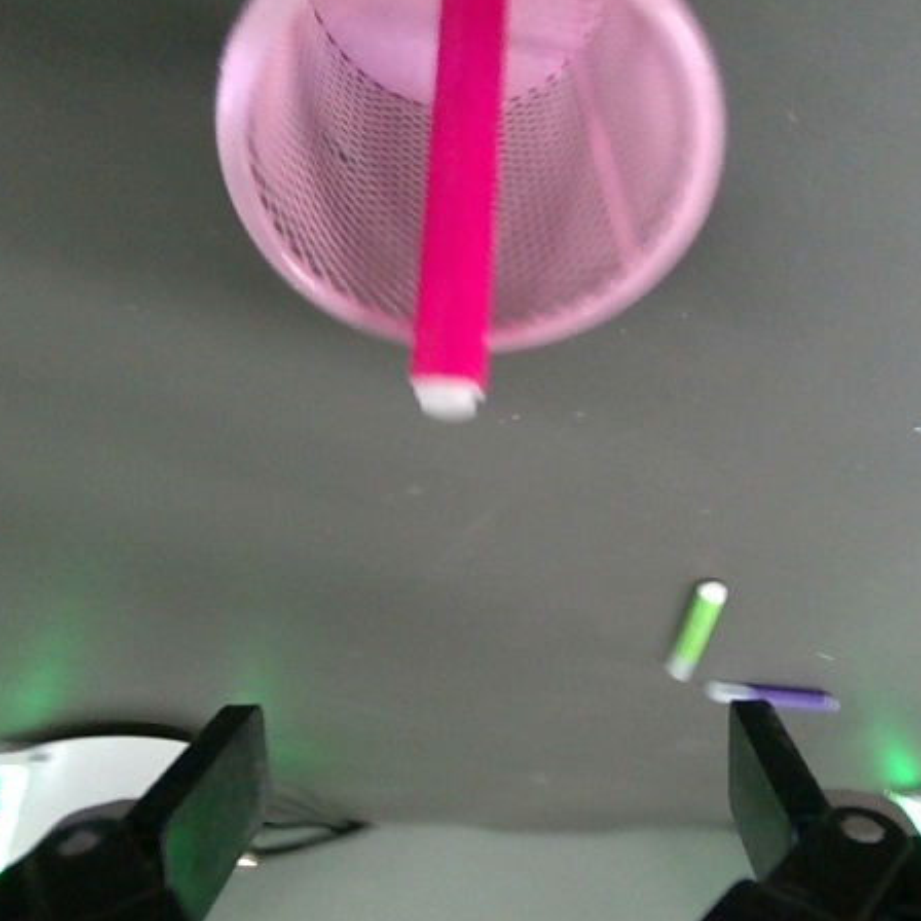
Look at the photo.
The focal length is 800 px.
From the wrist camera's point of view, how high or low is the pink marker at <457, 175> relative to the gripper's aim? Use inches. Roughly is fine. It's 5 in up.
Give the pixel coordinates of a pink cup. <299, 175>
